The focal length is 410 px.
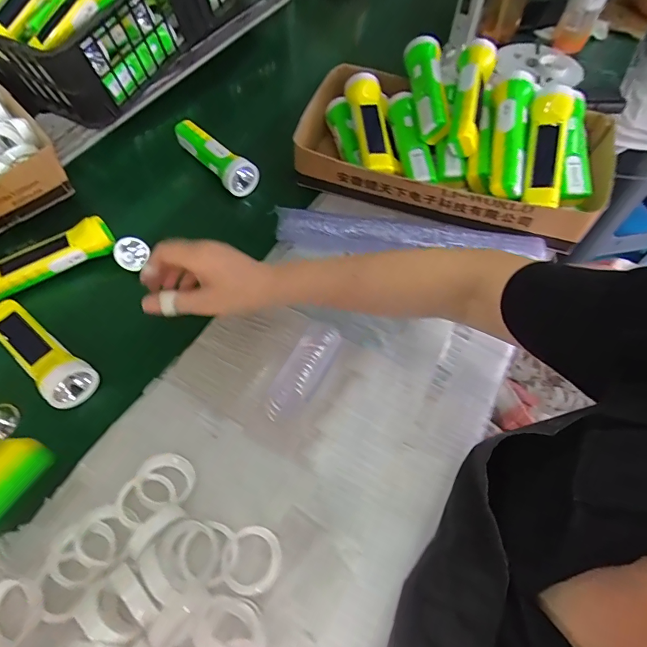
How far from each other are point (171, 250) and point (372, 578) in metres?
0.358

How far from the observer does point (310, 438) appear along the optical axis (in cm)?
44.0

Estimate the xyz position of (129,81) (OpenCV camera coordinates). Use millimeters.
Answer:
(-299, -374, 635)

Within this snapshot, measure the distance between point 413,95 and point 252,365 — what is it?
0.419 meters

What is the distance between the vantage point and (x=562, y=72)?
24.72 inches

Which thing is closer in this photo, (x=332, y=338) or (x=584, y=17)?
(x=332, y=338)

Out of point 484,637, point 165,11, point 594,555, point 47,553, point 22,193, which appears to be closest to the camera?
point 594,555

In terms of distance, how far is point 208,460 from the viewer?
1.408 ft

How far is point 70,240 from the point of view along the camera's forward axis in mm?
524

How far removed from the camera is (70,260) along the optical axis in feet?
1.731

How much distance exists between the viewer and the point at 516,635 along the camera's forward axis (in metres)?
0.209

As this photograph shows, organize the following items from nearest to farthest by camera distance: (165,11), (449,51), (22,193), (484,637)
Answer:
(484,637), (22,193), (165,11), (449,51)

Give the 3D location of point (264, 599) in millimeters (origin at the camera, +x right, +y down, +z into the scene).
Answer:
(-52, 243, 362)

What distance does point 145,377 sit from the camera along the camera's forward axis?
58.7 cm

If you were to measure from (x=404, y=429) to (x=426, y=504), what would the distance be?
77mm

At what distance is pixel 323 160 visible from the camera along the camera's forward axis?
0.551 metres

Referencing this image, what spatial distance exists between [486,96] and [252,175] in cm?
32.2

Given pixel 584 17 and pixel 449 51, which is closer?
pixel 584 17

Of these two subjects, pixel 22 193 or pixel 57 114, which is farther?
pixel 57 114

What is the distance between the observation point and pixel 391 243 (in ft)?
1.749

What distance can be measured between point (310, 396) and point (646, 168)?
2.865 feet

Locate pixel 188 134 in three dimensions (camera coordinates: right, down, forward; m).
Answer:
(-0.200, -0.280, 0.608)

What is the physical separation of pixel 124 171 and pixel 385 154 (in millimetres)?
483
